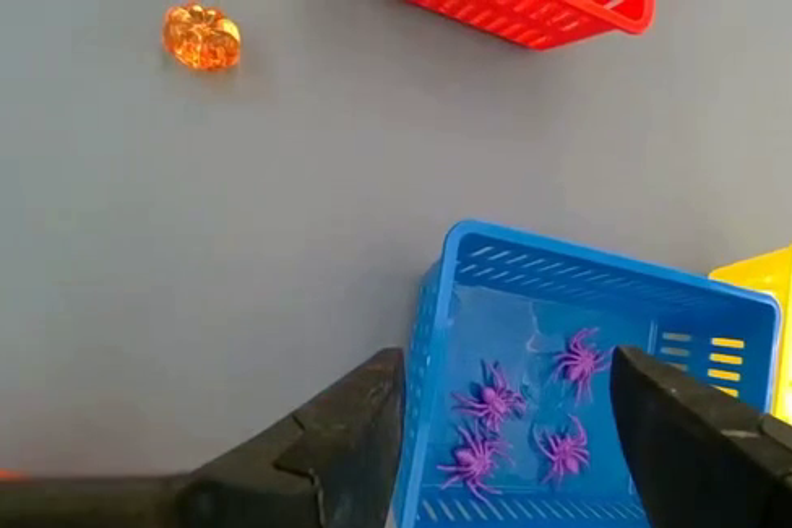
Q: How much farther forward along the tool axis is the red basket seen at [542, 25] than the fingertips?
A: 13.4 cm
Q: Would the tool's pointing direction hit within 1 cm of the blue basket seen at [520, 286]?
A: nope
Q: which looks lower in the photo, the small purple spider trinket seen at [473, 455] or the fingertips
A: the small purple spider trinket seen at [473, 455]
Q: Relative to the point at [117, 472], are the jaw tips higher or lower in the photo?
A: higher
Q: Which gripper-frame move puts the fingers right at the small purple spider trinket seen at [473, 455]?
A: left: 0.3 cm, down: 8.4 cm, forward: 8.4 cm
